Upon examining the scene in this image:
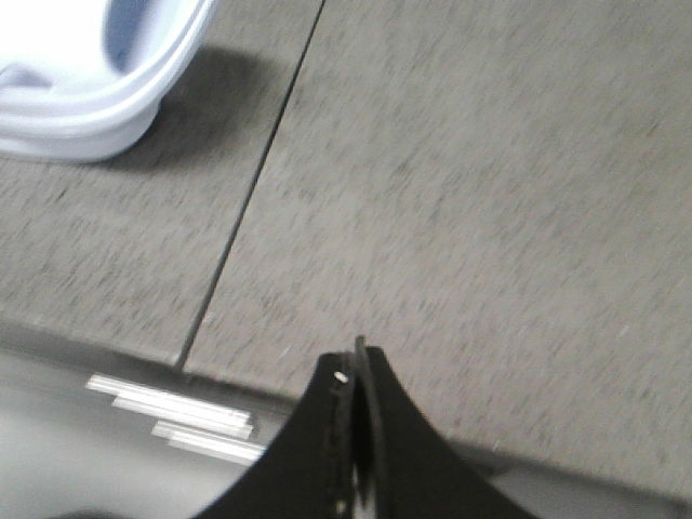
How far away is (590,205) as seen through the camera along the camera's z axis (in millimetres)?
325

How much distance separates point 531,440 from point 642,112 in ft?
0.785

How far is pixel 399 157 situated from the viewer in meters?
0.334

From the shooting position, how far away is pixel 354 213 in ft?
1.030

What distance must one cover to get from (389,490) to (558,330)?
0.808 feet

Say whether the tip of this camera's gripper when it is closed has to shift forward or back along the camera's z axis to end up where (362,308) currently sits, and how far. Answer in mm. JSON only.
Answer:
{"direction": "forward", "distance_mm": 170}

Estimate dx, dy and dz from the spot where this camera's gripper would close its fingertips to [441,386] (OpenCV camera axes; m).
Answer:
(0.047, 0.038, 0.152)

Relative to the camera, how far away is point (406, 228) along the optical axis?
311 mm

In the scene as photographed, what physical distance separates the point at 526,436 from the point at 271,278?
0.151 meters

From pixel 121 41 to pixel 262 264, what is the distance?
13.2 centimetres

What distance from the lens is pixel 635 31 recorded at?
0.400 meters

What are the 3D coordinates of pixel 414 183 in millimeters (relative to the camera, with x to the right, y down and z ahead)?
(44, -39, 326)

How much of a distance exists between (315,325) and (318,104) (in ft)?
0.501

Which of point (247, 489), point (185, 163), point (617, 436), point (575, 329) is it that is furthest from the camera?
point (185, 163)

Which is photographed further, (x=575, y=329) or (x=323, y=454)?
(x=575, y=329)

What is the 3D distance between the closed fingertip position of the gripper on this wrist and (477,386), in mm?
171

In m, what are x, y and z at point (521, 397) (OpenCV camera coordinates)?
(0.090, 0.075, 0.268)

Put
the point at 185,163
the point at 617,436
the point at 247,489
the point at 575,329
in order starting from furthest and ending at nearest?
the point at 185,163, the point at 575,329, the point at 617,436, the point at 247,489

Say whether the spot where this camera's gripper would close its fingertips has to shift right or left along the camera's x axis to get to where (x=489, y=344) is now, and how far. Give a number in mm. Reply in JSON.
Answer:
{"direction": "right", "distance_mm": 74}

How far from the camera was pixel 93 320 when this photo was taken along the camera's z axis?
0.276 meters

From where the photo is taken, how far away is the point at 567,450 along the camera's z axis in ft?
0.845

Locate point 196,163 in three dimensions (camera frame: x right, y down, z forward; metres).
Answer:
(-0.089, -0.051, 0.324)

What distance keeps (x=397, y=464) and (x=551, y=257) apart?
0.262 metres

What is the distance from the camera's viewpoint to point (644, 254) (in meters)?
0.311

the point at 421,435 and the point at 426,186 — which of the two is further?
the point at 426,186

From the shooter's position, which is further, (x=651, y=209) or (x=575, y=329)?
(x=651, y=209)

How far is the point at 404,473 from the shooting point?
0.070 meters
